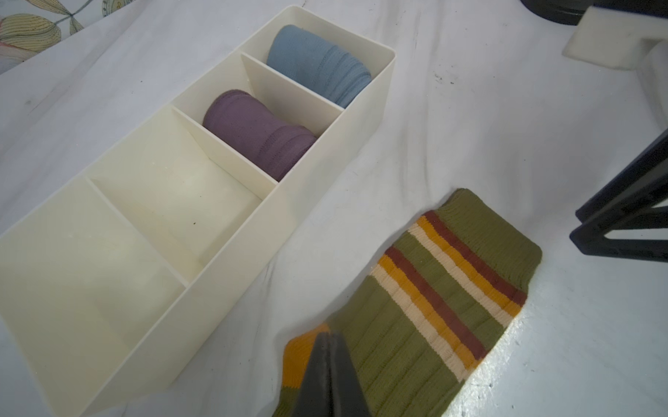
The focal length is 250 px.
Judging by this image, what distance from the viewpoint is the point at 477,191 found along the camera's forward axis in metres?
0.229

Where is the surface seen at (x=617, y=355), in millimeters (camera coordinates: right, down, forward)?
(197, 96, 177)

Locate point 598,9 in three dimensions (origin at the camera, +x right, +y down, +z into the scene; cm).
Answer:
(12.6, -8.9, 11.9)

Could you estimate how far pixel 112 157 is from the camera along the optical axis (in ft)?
0.564

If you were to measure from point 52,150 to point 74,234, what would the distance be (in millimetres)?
159

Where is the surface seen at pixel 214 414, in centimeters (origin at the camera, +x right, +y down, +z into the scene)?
(-8.1, 13.0, 16.6)

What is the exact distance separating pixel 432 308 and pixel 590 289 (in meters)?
0.126

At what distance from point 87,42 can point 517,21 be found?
22.48 inches

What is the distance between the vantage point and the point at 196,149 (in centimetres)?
22.4

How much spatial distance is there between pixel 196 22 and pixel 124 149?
0.264 m

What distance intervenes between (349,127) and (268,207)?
90 millimetres

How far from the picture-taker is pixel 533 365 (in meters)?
0.176

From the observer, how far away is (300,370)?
0.167 meters

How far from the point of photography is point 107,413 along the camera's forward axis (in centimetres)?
16.8

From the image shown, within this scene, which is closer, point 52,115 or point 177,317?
point 177,317

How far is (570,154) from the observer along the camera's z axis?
0.242m

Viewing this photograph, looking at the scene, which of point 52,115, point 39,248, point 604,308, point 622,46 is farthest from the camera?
point 52,115

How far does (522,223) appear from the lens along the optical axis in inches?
8.53

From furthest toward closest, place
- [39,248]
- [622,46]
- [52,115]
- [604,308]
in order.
[52,115], [604,308], [39,248], [622,46]

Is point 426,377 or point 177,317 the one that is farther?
point 426,377

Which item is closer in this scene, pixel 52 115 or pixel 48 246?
pixel 48 246

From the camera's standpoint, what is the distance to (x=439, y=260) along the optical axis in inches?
7.77

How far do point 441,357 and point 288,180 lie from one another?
15.2cm
